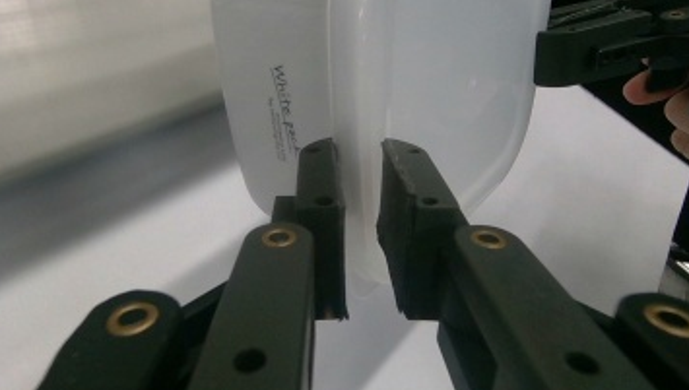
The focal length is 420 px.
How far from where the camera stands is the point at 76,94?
0.723 ft

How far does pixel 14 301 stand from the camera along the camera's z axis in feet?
0.557

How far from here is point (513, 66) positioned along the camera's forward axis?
0.181 meters

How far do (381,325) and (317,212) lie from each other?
162mm

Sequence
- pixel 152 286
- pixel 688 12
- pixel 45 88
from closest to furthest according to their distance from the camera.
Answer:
pixel 688 12 → pixel 152 286 → pixel 45 88

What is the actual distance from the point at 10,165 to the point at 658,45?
27.5 centimetres

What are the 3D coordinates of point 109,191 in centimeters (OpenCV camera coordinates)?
(-12.1, -0.2, 21.3)

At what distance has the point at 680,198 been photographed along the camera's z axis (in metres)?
0.435

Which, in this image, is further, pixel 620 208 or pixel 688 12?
pixel 620 208

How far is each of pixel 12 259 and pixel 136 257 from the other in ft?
0.163

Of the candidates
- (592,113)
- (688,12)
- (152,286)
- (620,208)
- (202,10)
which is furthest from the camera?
(592,113)

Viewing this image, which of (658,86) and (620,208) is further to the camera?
(620,208)

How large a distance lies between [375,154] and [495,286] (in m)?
0.067

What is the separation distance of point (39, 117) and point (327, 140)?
0.173m

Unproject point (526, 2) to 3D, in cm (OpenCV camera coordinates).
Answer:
(7.3, -7.8, 16.9)

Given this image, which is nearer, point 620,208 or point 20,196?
point 20,196

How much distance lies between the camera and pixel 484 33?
16.7cm

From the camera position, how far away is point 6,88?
0.679 feet

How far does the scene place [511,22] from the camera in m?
0.170

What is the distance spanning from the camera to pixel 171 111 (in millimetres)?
240

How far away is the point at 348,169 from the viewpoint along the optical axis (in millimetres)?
124

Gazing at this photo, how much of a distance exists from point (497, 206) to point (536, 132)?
126mm

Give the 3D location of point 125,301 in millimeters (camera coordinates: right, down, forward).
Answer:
(-32, 16, 60)
